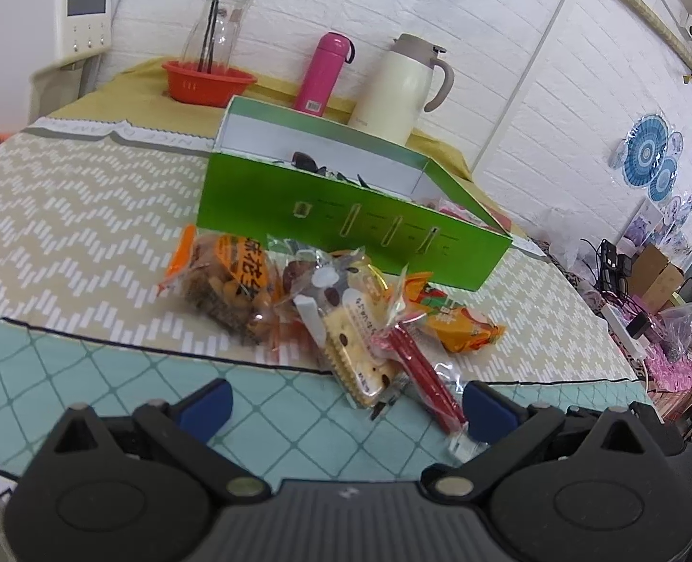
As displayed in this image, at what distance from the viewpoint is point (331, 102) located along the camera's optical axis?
2.350 feet

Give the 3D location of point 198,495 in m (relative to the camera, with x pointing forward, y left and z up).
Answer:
(0.052, 0.027, -0.038)

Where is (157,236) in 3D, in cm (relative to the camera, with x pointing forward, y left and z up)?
(23.2, 13.7, 3.4)

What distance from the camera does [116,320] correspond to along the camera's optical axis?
0.167 metres

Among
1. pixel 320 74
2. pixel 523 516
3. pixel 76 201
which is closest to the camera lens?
pixel 523 516

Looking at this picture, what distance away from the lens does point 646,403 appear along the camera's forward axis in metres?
0.333

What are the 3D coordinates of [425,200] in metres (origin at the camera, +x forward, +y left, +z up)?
(0.464, -0.106, 0.109)

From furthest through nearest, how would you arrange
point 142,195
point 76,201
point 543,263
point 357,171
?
point 543,263
point 357,171
point 142,195
point 76,201

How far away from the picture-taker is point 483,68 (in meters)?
0.710

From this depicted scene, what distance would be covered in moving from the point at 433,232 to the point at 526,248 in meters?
0.380

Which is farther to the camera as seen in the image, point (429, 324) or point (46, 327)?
point (429, 324)

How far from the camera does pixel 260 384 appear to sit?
0.583 ft

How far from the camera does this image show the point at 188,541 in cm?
4.0

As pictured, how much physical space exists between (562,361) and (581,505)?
34.0 cm

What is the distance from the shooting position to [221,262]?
17.3 cm

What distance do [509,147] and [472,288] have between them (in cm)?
70.9

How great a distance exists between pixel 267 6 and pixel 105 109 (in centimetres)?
39.8

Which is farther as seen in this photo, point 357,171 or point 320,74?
point 320,74

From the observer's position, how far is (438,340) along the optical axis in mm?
265

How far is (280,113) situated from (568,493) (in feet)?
1.417

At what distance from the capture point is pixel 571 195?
0.995m

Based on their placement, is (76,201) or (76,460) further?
(76,201)

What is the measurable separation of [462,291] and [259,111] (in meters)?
0.306
